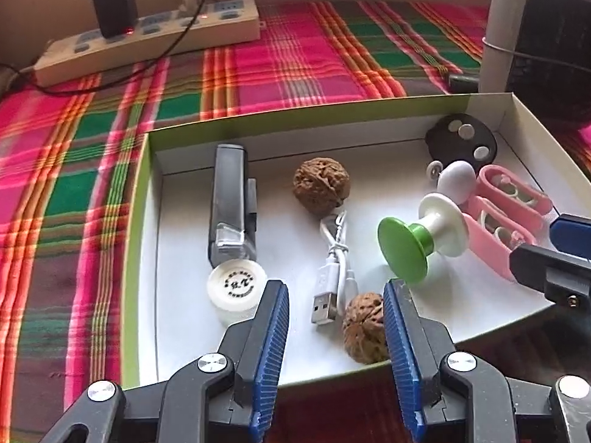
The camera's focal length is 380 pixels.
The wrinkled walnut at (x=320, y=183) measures 2.8 centimeters across.
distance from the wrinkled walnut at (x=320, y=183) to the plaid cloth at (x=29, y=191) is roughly 20.9 centimeters
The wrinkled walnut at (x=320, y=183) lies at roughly 18.6 centimeters from the camera.
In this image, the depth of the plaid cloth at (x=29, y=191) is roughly 20.0 centimeters.
